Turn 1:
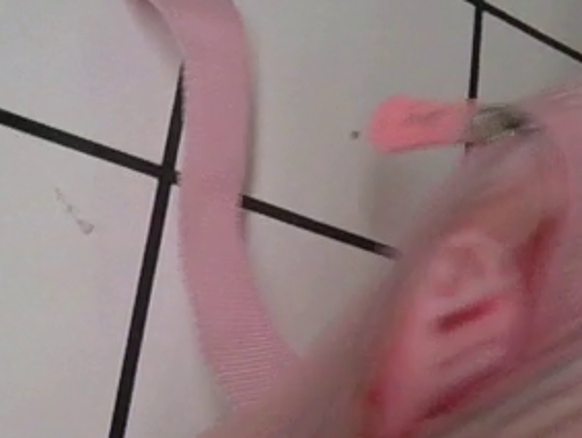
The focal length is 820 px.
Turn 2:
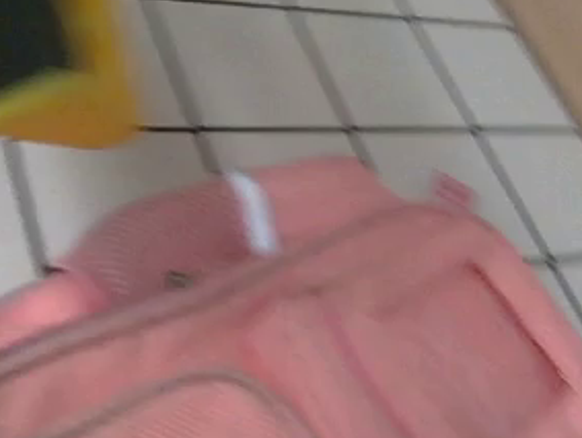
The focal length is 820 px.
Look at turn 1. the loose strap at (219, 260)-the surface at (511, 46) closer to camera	the loose strap at (219, 260)
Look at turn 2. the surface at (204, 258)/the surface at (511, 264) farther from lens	the surface at (511, 264)
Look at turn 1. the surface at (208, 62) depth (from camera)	226 mm
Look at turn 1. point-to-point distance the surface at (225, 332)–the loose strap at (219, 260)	19 mm
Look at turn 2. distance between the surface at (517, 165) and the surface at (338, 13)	152 mm
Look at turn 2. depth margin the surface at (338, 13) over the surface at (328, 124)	73 mm
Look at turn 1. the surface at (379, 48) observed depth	262 mm
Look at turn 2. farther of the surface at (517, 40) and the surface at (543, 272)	the surface at (517, 40)
